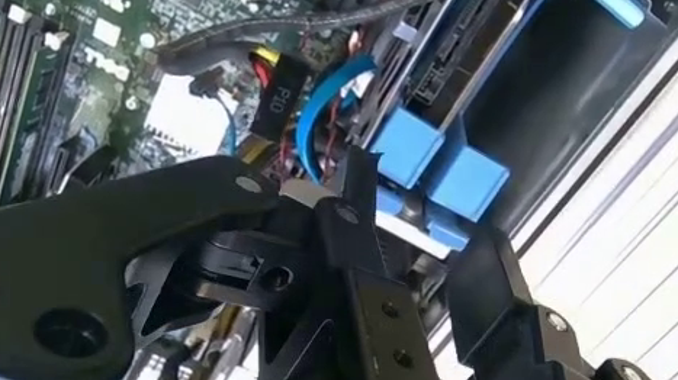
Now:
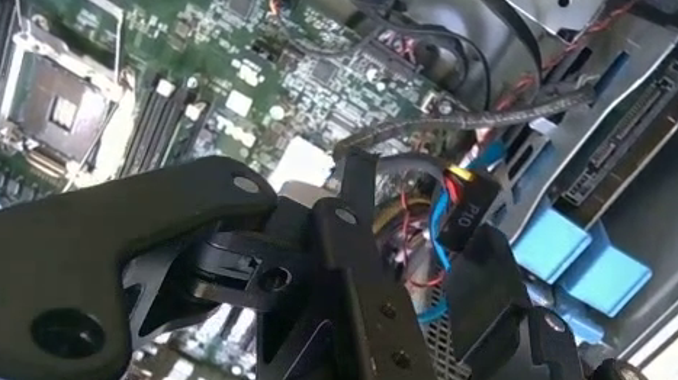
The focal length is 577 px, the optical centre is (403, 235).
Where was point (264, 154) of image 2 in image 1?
[142, 88]
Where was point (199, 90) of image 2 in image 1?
[61, 18]
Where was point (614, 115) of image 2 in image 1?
[457, 4]
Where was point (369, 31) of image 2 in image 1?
out of view
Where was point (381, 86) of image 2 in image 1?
[254, 7]
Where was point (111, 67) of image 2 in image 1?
out of view
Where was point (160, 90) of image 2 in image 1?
[12, 17]
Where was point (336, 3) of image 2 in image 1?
out of view
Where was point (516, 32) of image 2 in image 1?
out of view
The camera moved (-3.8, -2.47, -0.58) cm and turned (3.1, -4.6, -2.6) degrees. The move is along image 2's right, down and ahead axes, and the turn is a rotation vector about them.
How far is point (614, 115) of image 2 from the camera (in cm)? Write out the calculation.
Same point in image 1: (457, 4)
Lens distortion: small
With the camera's turn undone = (457, 4) rotated by (-3.1, 4.6, 2.6) degrees = (512, 41)
Parallax in x = 512 - 614 = -102 px
Pixels from centre = 512 - 403 = 109 px
Depth = (focal length · move right - pixels from centre · move ahead) / parallax = (577 · (-3.8) - 109 · (-0.58)) / (-102) = (-2192.6 - (-63.22)) / (-102) = -2129.38 / (-102) = 20.9 cm
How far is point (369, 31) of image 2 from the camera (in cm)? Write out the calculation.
Same point in image 1: out of view, so can't triangulate
Estimated depth ≈ 32.9 cm
